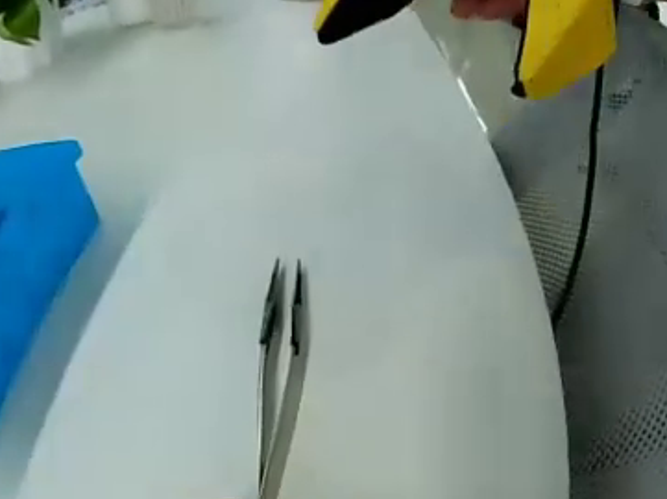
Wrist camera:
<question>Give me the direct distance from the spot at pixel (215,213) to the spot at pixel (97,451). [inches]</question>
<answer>5.4</answer>
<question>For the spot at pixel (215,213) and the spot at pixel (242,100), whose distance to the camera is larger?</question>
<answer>spot at pixel (242,100)</answer>
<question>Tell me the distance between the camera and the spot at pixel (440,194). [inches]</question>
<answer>9.0</answer>
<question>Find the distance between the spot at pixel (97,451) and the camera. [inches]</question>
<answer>4.5</answer>
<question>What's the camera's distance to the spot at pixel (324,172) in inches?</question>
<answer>9.2</answer>
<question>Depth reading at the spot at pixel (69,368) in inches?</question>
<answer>5.4</answer>
